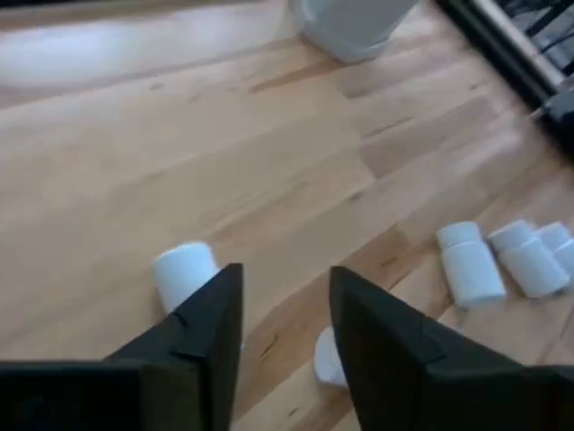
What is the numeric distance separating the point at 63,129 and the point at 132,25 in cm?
13.6

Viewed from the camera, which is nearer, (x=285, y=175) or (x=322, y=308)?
(x=322, y=308)

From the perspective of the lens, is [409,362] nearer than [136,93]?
Yes

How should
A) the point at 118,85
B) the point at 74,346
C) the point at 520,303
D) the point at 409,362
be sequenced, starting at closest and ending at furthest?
the point at 409,362 < the point at 74,346 < the point at 118,85 < the point at 520,303

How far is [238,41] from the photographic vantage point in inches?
15.76

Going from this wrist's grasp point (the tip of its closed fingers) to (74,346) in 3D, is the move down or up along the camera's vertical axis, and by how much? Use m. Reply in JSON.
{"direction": "down", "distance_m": 0.057}

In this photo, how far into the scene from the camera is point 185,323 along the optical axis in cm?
6.9

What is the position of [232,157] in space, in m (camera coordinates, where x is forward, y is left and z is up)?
(0.330, 0.047, 0.049)

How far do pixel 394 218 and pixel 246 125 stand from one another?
0.166 meters

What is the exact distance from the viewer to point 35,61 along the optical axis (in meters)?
0.287

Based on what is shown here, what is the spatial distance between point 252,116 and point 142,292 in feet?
0.634

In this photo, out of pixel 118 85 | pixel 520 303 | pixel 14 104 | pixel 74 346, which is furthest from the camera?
pixel 520 303

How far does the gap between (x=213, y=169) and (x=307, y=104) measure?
0.463 feet

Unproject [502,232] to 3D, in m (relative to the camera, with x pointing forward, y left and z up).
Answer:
(0.410, -0.218, -0.018)

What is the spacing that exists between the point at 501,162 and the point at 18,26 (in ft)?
1.778

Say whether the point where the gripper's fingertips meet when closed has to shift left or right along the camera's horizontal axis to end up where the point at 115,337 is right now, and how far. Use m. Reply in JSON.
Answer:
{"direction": "left", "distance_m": 0.106}

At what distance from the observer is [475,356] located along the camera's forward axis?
63 mm

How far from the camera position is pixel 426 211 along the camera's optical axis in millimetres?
406

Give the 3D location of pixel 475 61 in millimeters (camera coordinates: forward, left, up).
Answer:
(618, -288, 236)

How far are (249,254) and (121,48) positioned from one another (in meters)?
0.215

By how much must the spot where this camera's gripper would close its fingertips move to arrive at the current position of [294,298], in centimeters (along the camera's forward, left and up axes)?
(18.5, -0.4, -4.3)

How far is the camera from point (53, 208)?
0.245 meters

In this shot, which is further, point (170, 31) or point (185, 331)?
point (170, 31)

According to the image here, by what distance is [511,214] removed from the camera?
46.8 cm

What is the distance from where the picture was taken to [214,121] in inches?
13.34

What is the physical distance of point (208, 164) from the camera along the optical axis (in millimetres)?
315

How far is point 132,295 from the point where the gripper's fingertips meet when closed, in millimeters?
171
